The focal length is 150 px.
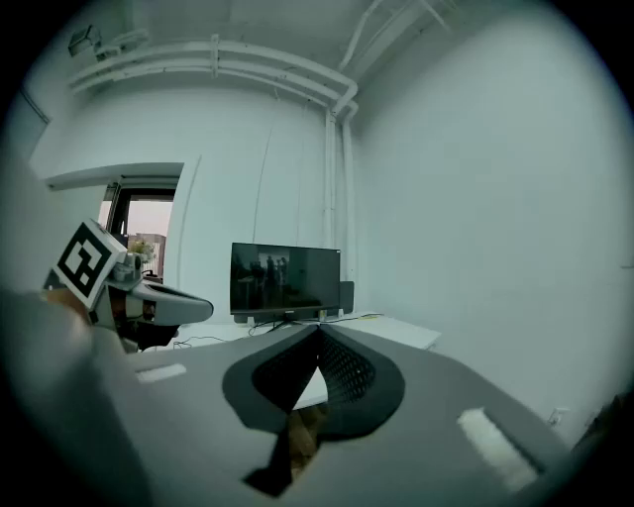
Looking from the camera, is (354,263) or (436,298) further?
(354,263)

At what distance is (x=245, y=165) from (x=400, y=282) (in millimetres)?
1371

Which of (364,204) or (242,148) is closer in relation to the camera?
(242,148)

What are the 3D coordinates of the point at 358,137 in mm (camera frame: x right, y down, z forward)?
(437, -1283, 1416)

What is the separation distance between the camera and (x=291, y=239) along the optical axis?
1.037 metres

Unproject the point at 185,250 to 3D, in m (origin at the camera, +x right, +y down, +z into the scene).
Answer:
(-0.812, -0.007, 0.734)

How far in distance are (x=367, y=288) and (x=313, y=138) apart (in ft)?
4.738

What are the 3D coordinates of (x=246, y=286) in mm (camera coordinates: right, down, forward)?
(-360, 175, 686)

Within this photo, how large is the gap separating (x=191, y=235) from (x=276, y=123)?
1144 mm

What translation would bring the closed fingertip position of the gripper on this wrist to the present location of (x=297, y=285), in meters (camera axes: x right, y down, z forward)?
(-0.109, 0.133, 0.682)

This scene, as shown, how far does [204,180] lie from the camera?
802 mm

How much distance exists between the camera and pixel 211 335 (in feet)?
1.881

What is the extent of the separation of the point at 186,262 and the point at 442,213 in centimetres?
154.0

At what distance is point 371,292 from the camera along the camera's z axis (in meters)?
1.171

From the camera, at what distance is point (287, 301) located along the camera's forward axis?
2.494 feet

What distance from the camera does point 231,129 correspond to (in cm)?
88.3

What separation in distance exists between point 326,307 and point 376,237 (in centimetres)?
70.0

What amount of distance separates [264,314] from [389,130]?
1.681m

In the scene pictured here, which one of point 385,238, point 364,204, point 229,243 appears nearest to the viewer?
point 229,243

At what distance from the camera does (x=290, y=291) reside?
0.772m

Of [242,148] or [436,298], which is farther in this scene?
[242,148]

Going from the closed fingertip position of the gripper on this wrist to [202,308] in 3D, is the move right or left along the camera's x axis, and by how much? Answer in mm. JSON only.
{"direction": "left", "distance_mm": 139}

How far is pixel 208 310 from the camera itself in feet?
0.531

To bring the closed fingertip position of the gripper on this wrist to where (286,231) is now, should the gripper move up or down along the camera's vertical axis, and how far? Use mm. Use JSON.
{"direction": "up", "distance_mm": 193}

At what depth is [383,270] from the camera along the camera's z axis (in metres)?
1.088

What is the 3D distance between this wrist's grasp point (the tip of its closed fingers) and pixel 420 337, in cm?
82.6

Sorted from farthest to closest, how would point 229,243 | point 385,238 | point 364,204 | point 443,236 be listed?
point 364,204
point 385,238
point 229,243
point 443,236
